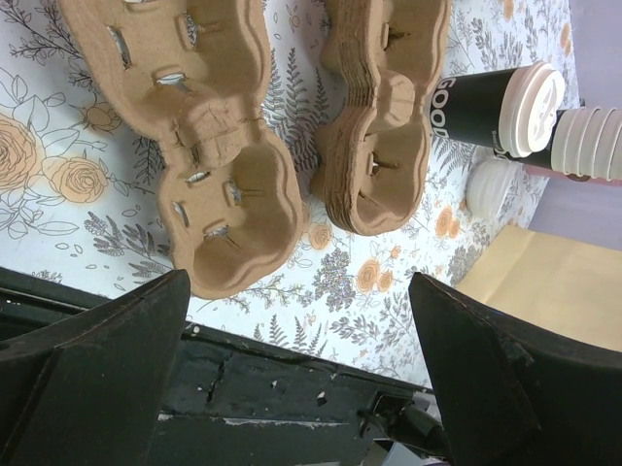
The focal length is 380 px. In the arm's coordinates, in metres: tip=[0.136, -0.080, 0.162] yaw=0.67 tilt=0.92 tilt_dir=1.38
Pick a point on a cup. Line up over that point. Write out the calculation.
Cup: at (501, 111)
Spot straight below the gripper: (174, 225)
Offset right in the picture ~ 0.307 m
Offset up in the picture ~ 0.062 m
Picture right, in the arm's axes = (cos(yaw), sin(yaw)) = (cos(0.67), sin(0.67)) = (0.784, 0.621)
Picture up, in the arm's axes = (-sin(yaw), cos(yaw)) = (-0.621, 0.784)
Move = offset right * picture right + offset up * picture up = 0.307 * (0.784, 0.621) + 0.062 * (-0.621, 0.784) = (0.202, 0.239) m
New position = tip + move = (0.136, -0.080) + (0.202, 0.239) = (0.338, 0.159) m
Length of the move = sqrt(0.202**2 + 0.239**2) = 0.313 m
Lined up before moving (within 0.02 m)? 0.313 >= 0.02, so no
